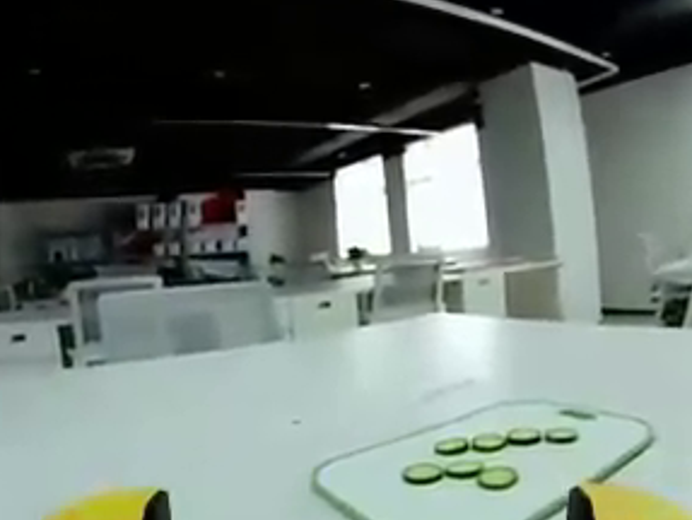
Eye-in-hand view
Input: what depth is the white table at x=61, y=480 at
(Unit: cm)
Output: 40.6 cm.
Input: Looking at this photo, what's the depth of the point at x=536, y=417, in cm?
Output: 49.5 cm.
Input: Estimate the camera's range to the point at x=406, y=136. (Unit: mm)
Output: 5656 mm.
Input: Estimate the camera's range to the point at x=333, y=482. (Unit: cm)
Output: 39.9 cm.
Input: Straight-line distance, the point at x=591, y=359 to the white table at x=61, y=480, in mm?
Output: 723 mm.
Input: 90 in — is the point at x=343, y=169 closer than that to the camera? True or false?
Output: False.
